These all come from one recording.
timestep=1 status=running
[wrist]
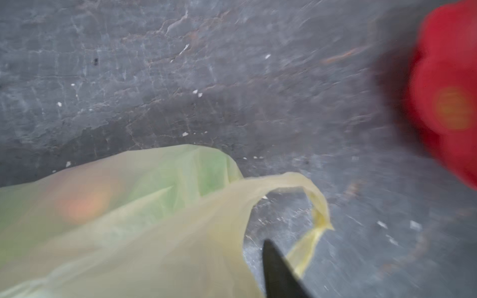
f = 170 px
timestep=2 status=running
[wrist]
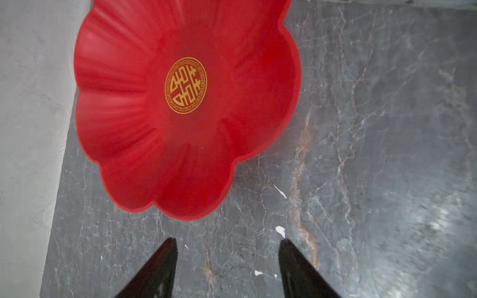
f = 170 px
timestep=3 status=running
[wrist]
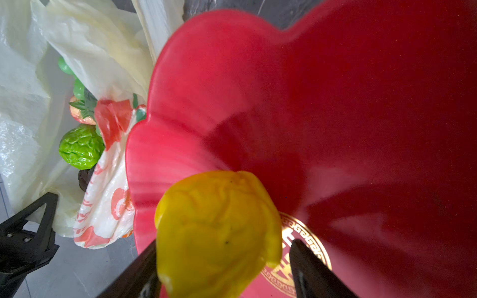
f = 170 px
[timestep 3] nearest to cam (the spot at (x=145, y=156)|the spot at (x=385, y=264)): the spot at (x=385, y=264)
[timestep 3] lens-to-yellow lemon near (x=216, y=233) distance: 8 cm
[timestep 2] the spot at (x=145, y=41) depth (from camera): 20 cm
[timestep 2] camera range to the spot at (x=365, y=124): 14 cm
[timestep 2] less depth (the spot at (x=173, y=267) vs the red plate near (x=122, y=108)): the spot at (x=173, y=267)
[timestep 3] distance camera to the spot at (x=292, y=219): 11 cm
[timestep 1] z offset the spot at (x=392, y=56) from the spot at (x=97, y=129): 7 cm
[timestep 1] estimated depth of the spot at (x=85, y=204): 17 cm
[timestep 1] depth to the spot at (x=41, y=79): 19 cm
